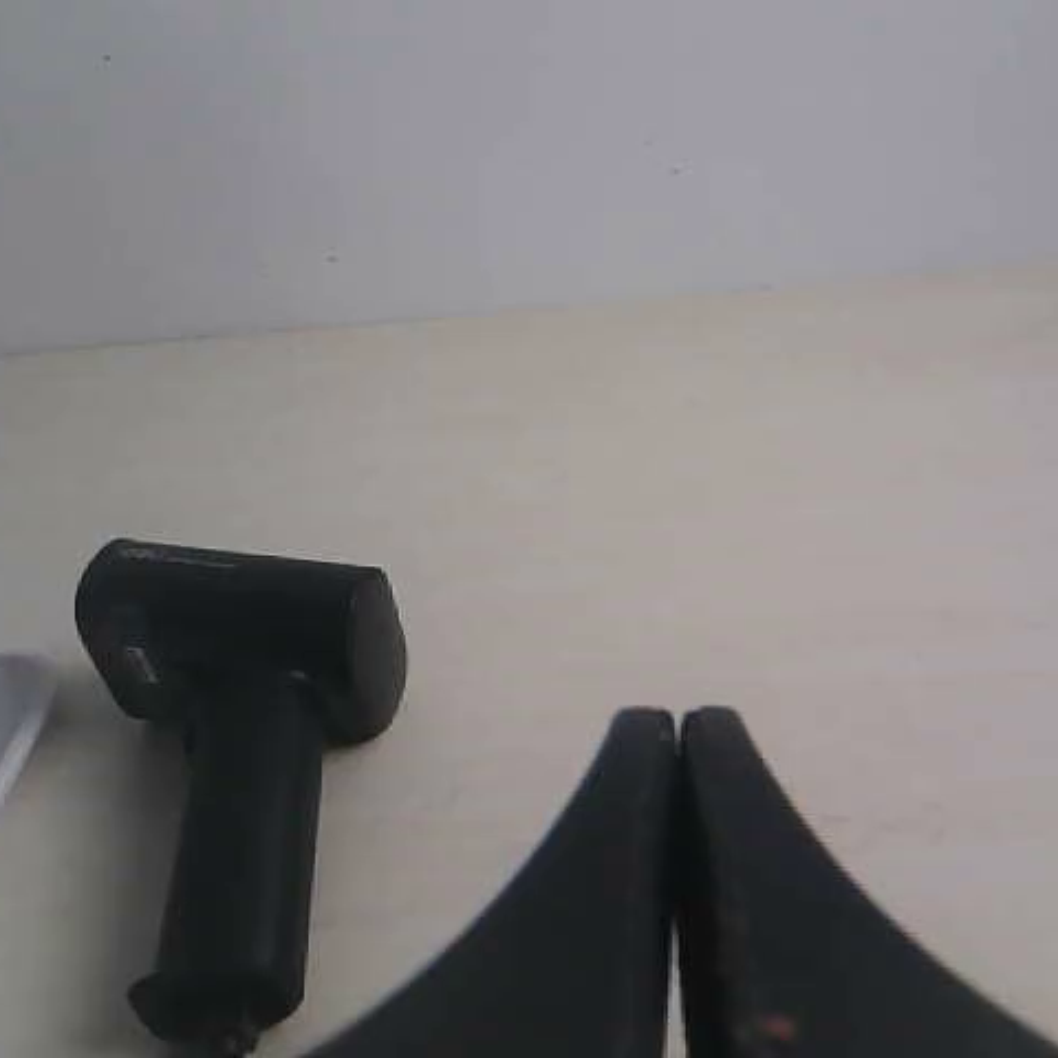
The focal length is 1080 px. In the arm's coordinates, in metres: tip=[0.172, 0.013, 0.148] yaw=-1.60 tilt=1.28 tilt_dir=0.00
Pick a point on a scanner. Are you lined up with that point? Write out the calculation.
Scanner: at (245, 730)
Going straight down, the gripper lands: below the picture
Gap right in the picture: about -0.136 m
Gap up in the picture: about 0.140 m
Picture right, in the arm's axes = (cos(yaw), sin(yaw)) = (cos(-1.60), sin(-1.60)) = (-0.029, -1.000)
Picture up, in the arm's axes = (-sin(yaw), cos(yaw)) = (1.000, -0.029)
Move = gap right * picture right + gap up * picture up = -0.136 * (-0.029, -1.000) + 0.140 * (1.000, -0.029) = (0.144, 0.132) m
Goal = tip + move = (0.172, 0.013) + (0.144, 0.132) = (0.316, 0.145) m
Length of the move = sqrt(0.144^2 + 0.132^2) = 0.195 m
Lined up (within 0.02 m)? 0.195 >= 0.02, so no
